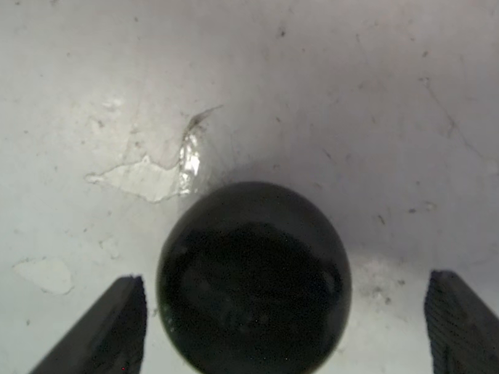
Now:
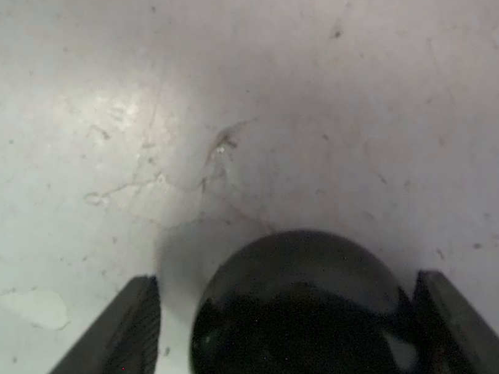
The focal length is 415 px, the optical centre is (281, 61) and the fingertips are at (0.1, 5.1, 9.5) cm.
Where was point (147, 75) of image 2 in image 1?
[133, 73]
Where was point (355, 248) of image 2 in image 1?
[297, 197]
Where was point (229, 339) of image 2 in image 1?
[188, 270]
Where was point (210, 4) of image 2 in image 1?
[181, 13]
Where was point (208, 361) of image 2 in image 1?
[172, 288]
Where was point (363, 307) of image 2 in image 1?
[302, 241]
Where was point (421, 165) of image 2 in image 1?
[358, 141]
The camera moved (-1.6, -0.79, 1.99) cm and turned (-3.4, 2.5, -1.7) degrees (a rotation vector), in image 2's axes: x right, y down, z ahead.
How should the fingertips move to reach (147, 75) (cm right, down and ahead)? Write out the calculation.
Match in image 1: (133, 73)
Lens distortion: small
With the camera's turn undone = (133, 73) rotated by (3.4, -2.5, 1.7) degrees = (112, 44)
Shift in x = 112 − 147 = -35 px
Pixels from centre = 112 − 281 = -169 px
Depth = (focal length × move right − pixels from centre × move ahead) ÷ shift = (415 × (-1.6) − (-169) × 1.99) ÷ (-35) = (-664 − (-336.31)) ÷ (-35) = -327.69 ÷ (-35) = 9.4 cm
Right of the camera = (x − centre x) × depth ÷ focal length = (147 − 281) × 9.4 ÷ 415 = -3.0 cm
Down from the camera = (y − centre y) × depth ÷ focal length = (75 − 61) × 9.4 ÷ 415 = 0.3 cm
Offset = (right, down, depth) − fingertips = (-3.0, 0.3, 9.4) − (0.1, 5.1, 9.5) = (-3.1, -4.8, -0.1) cm
Would closing now pinch that exact spot? no
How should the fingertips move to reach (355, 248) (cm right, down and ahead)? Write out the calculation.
Match in image 1: (297, 197)
Lens distortion: small
With the camera's turn undone = (297, 197) rotated by (3.4, -2.5, 1.7) degrees = (275, 170)
Shift in x = 275 − 355 = -80 px
Pixels from centre = 275 − 281 = -6 px
Depth = (focal length × move right − pixels from centre × move ahead) ÷ shift = (415 × (-1.6) − (-6) × 1.99) ÷ (-80) = (-664 − (-11.94)) ÷ (-80) = -652.06 ÷ (-80) = 8.2 cm
Right of the camera ≈ 1.4 cm
Down from the camera ≈ 3.4 cm
Offset = (right, down, depth) − fingertips = (1.4, 3.4, 8.2) − (0.1, 5.1, 9.5) = (1.3, -1.7, -1.3) cm
Would closing now pinch that exact spot? no
